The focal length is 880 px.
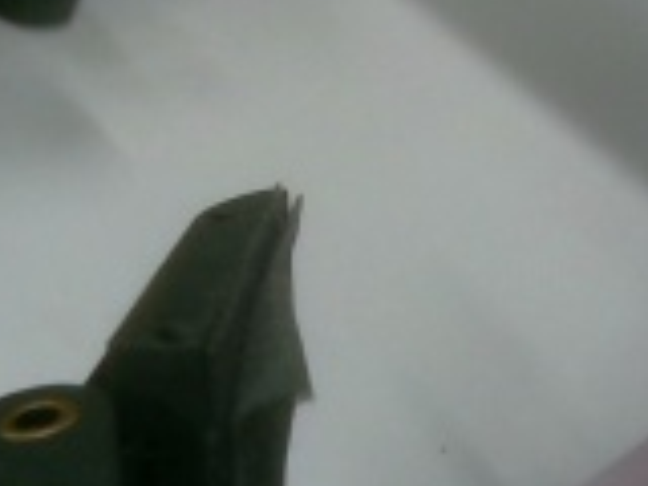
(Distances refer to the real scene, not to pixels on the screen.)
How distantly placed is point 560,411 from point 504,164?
6.3cm

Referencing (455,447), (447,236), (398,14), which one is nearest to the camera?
(455,447)

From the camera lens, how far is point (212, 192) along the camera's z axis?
209 millimetres

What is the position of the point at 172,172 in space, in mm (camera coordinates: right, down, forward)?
(-36, -17, 215)

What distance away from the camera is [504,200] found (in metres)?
0.19

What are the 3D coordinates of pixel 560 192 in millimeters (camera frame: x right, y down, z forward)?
(53, -11, 193)

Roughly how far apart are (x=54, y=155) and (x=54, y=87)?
26mm

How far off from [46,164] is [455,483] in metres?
0.13

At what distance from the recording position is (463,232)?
19.0 cm

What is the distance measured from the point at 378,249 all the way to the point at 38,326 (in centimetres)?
7.3

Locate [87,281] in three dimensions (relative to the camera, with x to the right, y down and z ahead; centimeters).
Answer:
(-5.1, 0.8, 19.8)

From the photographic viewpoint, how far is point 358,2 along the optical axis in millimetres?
245

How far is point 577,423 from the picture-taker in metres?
0.16

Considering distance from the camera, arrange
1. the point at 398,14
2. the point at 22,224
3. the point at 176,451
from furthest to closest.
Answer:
1. the point at 398,14
2. the point at 22,224
3. the point at 176,451

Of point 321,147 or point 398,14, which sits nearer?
point 321,147

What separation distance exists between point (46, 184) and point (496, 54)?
11.6 centimetres

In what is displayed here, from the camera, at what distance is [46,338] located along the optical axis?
0.626ft

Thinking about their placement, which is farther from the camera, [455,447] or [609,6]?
[609,6]

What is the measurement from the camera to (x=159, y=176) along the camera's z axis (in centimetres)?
21.4

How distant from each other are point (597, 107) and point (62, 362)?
0.13m

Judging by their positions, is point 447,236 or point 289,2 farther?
point 289,2

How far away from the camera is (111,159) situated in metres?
0.22

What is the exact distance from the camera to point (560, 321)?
0.17m
